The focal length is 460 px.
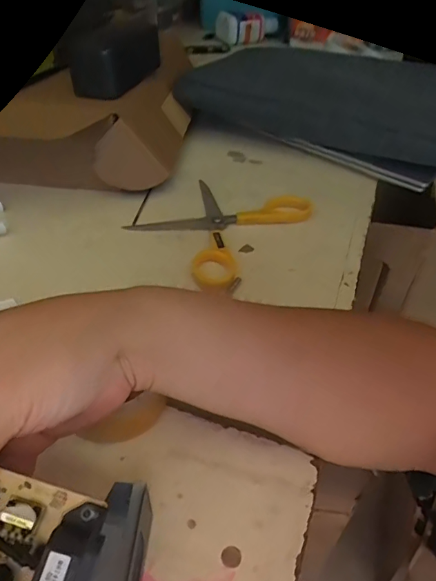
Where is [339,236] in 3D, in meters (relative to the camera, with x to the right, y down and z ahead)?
(0.119, -0.053, 0.448)

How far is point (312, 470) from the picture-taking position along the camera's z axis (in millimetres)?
271

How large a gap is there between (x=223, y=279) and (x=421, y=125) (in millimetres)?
249

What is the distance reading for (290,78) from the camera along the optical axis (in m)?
0.478

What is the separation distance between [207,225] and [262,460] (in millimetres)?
241

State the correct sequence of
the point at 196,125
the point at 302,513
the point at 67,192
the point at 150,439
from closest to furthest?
the point at 302,513
the point at 150,439
the point at 67,192
the point at 196,125

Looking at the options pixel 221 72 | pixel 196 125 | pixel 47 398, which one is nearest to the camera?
pixel 47 398

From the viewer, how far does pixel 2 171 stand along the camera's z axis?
0.493m

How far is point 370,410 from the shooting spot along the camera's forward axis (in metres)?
0.262

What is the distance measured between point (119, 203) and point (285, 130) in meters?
0.217

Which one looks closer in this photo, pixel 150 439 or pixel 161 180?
pixel 150 439

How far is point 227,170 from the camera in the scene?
53.3 centimetres

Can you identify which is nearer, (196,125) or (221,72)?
(221,72)

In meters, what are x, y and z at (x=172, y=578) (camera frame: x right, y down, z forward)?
(-0.023, 0.144, 0.228)

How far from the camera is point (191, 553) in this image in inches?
9.33

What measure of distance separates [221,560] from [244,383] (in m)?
0.091

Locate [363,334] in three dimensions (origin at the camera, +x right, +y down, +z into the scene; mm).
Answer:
(87, 26, 270)

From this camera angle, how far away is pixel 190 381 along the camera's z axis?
0.234 meters

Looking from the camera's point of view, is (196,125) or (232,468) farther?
(196,125)

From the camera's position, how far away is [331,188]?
1.743ft

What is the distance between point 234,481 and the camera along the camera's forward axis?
0.870 ft

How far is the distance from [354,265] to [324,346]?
0.589 feet

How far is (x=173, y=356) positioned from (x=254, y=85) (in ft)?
1.345
